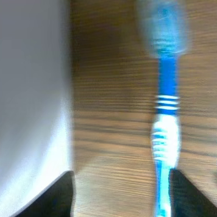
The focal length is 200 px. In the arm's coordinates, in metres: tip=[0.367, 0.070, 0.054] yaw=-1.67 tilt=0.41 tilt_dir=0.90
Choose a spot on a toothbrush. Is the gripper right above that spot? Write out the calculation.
Toothbrush: at (166, 122)
Going straight down, the gripper lands at: (146, 137)
Error right in the image ≈ 0.015 m
Error up in the image ≈ 0.016 m
Image right, in the arm's axes = (cos(yaw), sin(yaw)) = (cos(-1.67), sin(-1.67)) = (-0.099, -0.995)
Image up, in the arm's axes = (-sin(yaw), cos(yaw)) = (0.995, -0.099)
Move = error right × image right + error up × image up = 0.015 × (-0.099, -0.995) + 0.016 × (0.995, -0.099) = (0.014, -0.017) m
New position = tip + move = (0.367, 0.070) + (0.014, -0.017) = (0.381, 0.053) m
Distance to move = √(0.014² + (-0.017)²) = 0.022 m
Lined up (within 0.02 m)? 0.022 ≥ 0.02, so no
